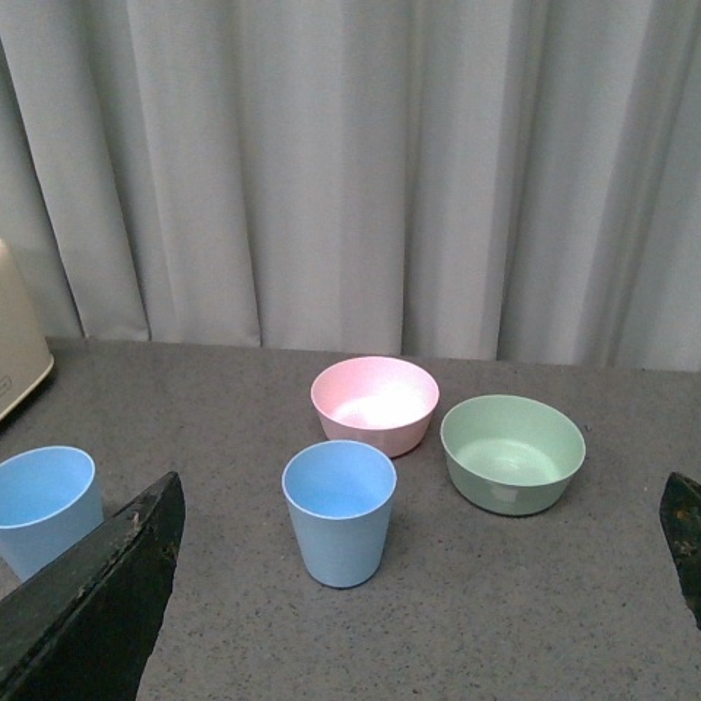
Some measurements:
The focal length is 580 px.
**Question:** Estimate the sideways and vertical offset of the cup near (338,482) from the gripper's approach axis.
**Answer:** left by 2.7 cm and down by 22.9 cm

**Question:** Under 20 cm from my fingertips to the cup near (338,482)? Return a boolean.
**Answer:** false

